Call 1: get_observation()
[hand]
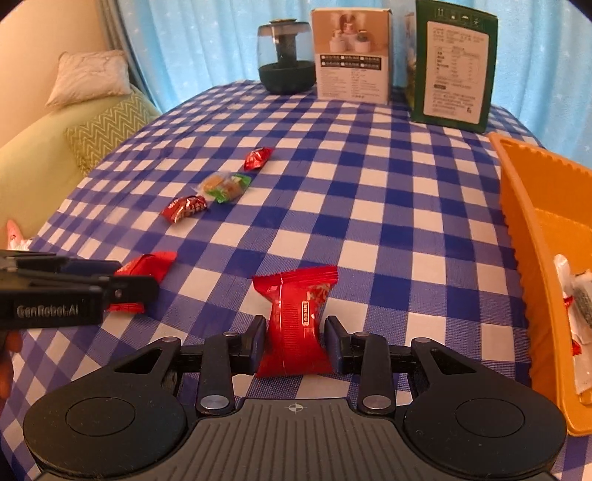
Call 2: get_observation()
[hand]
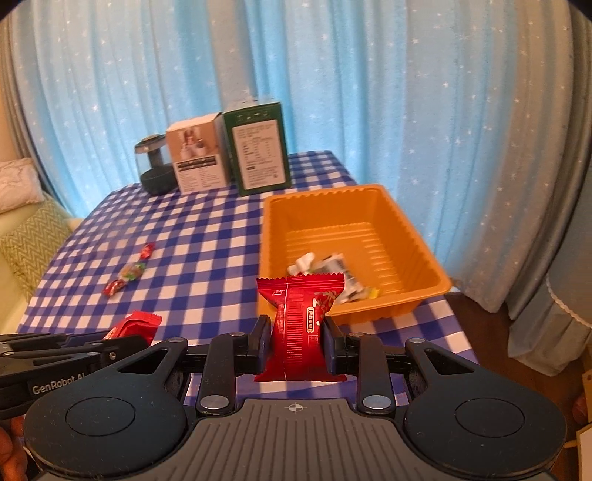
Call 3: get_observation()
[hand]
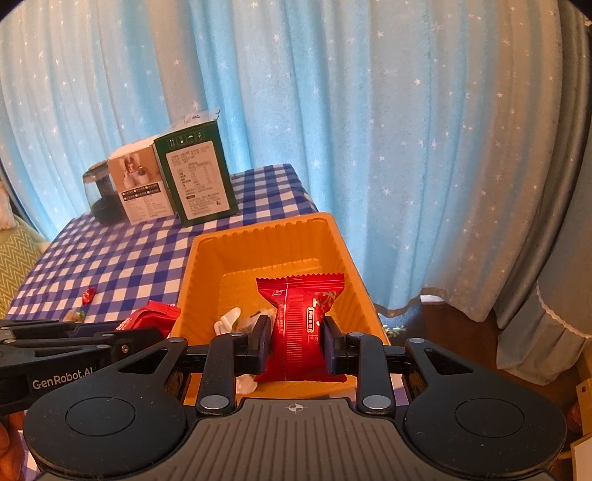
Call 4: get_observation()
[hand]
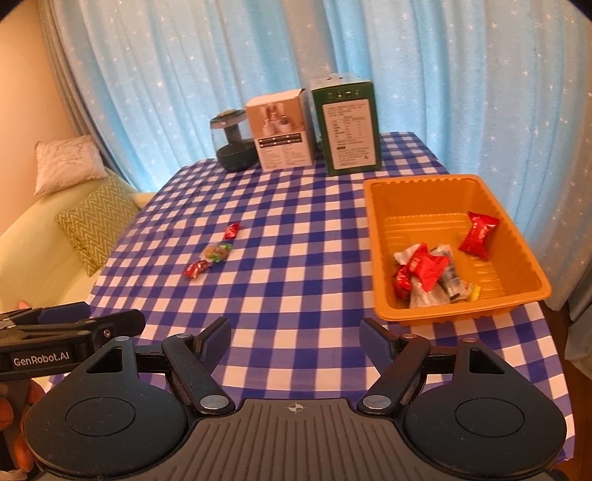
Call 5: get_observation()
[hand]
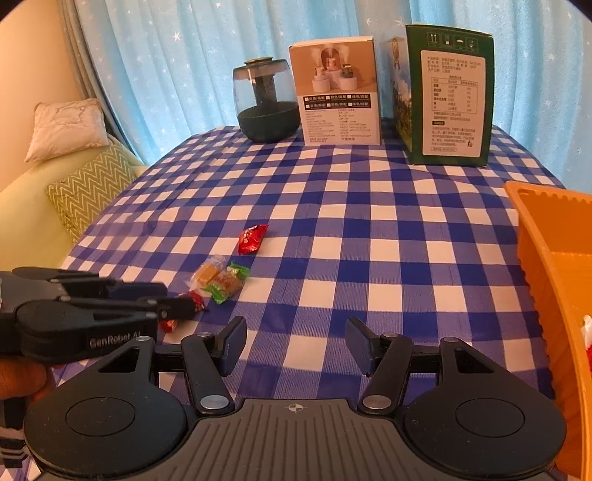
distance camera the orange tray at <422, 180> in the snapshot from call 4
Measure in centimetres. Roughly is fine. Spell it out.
Forty-one centimetres
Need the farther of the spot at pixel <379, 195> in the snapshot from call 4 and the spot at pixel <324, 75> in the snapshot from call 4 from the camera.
The spot at pixel <324, 75> in the snapshot from call 4
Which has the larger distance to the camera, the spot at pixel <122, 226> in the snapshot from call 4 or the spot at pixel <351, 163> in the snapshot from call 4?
The spot at pixel <122, 226> in the snapshot from call 4
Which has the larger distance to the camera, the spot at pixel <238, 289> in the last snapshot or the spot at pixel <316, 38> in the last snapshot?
The spot at pixel <316, 38> in the last snapshot
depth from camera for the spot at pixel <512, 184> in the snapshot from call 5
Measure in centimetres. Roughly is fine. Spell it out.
Nineteen centimetres
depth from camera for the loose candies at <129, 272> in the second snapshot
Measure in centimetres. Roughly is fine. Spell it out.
Forty-four centimetres
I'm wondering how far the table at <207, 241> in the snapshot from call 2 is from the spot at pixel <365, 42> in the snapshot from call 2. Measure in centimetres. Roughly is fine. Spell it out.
Seventy-three centimetres
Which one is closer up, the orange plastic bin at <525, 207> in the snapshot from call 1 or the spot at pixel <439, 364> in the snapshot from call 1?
The spot at pixel <439, 364> in the snapshot from call 1
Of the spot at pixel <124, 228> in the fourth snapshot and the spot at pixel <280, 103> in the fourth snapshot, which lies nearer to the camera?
The spot at pixel <280, 103> in the fourth snapshot
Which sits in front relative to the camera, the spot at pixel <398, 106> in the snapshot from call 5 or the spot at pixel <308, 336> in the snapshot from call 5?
The spot at pixel <308, 336> in the snapshot from call 5
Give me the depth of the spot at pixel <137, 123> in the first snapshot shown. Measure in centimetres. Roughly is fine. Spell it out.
Ninety-seven centimetres
